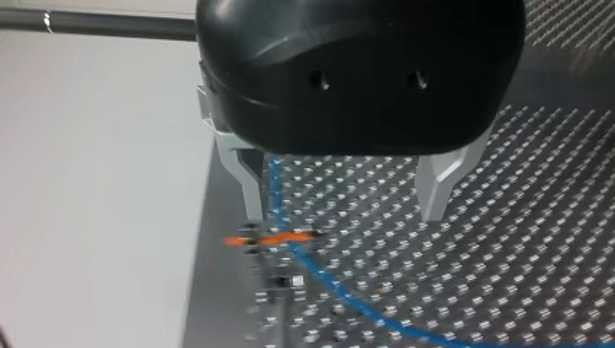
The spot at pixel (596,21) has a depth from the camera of 65 cm.
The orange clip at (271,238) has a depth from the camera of 18 cm.
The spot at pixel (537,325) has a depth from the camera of 34 cm.
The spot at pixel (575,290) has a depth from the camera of 36 cm.
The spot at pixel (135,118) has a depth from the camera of 48 cm.
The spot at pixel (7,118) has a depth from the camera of 47 cm.
